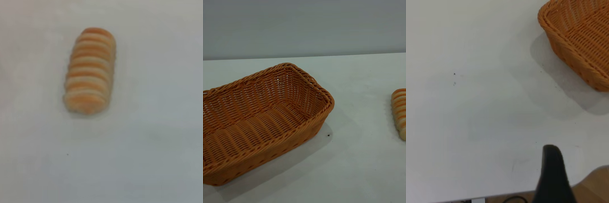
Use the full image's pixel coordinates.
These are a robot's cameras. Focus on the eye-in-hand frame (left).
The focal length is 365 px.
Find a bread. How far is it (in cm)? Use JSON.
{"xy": [89, 70], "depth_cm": 50.0}
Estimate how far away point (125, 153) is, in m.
0.483
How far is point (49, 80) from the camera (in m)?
0.541
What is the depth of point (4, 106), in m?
0.513
